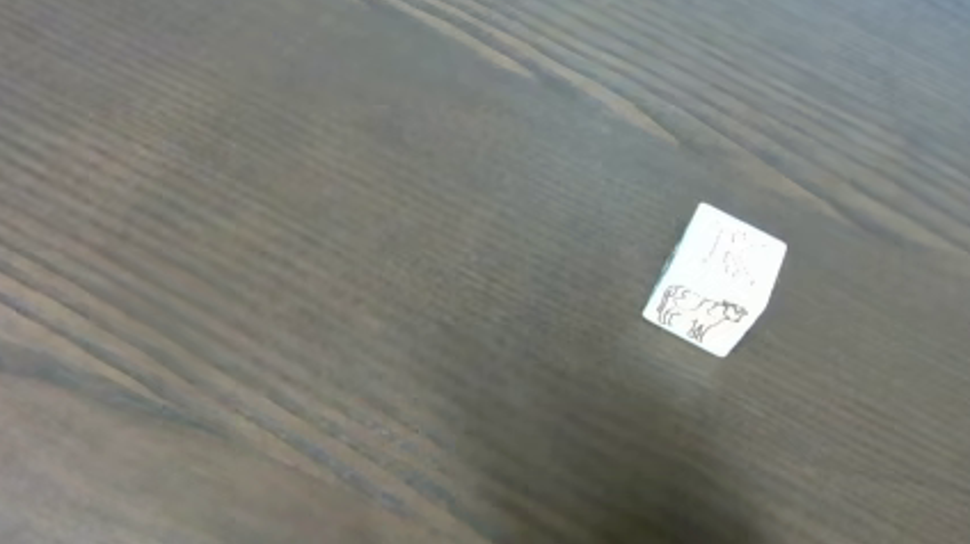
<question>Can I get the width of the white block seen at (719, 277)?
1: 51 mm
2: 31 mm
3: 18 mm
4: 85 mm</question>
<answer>2</answer>
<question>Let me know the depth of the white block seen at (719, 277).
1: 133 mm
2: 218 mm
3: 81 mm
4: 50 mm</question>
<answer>2</answer>
